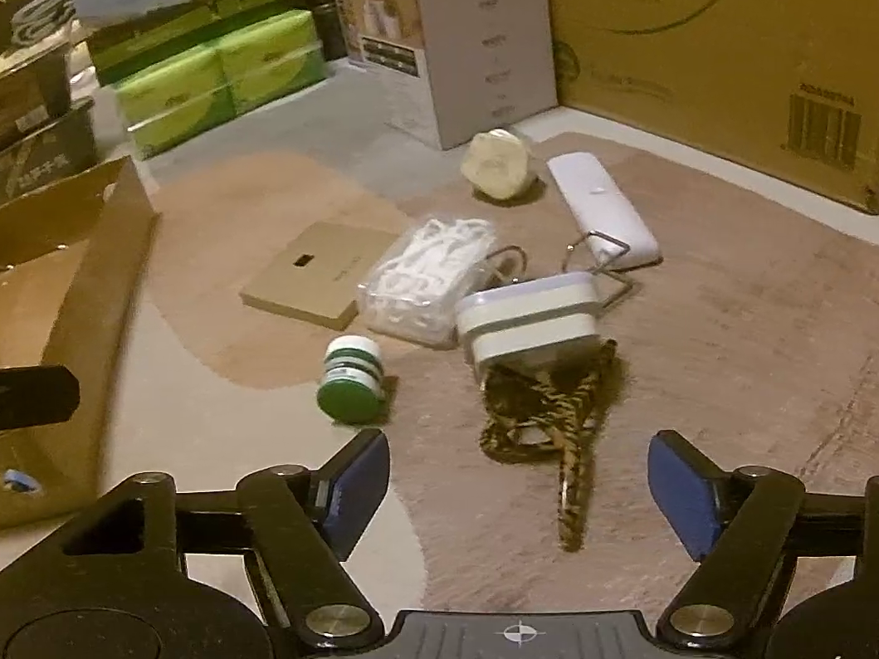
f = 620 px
Would the lens need a shorter focus distance for the pale stone than for the green-capped jar? -> no
Would the green-capped jar need a longer hook than the pale stone to pull it in to the camera? -> no
To tow the white remote toward the nearer side edge of the picture, do you pull it right? -> yes
Would turning the camera left swing it away from or toward the open cardboard tray at (98, 284)? -> toward
From the camera's view, the white remote is on which side of the green-capped jar: left or right? -> right
Of the pale stone or the green-capped jar, which would a left-moving sweep hit last? -> the green-capped jar
